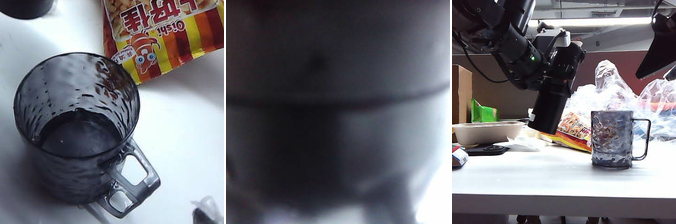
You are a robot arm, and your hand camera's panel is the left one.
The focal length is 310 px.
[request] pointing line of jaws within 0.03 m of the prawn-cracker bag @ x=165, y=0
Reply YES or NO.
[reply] NO
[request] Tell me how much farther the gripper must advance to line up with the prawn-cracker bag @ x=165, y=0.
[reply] 23.9 cm
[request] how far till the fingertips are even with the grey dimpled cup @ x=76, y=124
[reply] 15.7 cm
